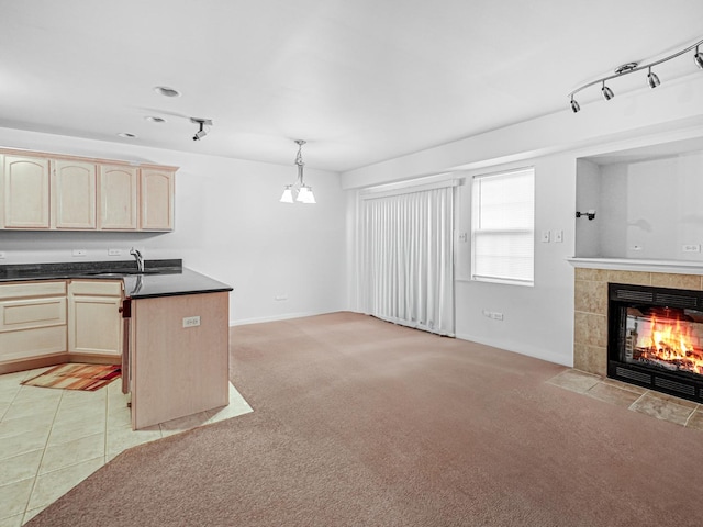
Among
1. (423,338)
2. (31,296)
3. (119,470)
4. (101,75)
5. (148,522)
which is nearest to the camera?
(148,522)

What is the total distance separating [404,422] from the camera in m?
2.72

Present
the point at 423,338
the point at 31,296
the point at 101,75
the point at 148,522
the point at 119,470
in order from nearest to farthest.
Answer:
the point at 148,522
the point at 119,470
the point at 101,75
the point at 31,296
the point at 423,338

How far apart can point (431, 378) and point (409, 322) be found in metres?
2.26

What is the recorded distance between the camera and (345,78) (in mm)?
2857

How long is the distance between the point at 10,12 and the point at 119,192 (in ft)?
8.56

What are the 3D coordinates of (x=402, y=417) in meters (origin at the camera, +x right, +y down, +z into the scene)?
(0.38, 1.15, 2.79)

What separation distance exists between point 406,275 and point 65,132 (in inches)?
189

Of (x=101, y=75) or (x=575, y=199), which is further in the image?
(x=575, y=199)

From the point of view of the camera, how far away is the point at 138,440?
248cm

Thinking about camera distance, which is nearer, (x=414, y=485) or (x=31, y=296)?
(x=414, y=485)

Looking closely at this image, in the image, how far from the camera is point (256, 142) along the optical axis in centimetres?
473

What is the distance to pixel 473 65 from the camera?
8.66 feet

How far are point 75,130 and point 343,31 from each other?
145 inches

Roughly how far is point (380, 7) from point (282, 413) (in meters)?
2.74

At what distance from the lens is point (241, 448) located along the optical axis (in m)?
2.37

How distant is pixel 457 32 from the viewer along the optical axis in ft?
7.30

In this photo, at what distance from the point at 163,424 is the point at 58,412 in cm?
90

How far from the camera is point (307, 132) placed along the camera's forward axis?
14.1 ft

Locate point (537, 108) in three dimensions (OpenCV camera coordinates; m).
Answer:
(1.73, -1.44, 3.47)

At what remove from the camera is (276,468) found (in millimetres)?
2162

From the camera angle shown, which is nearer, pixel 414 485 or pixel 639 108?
pixel 414 485

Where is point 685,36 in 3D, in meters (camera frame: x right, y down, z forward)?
(2.02, -1.37, 2.25)
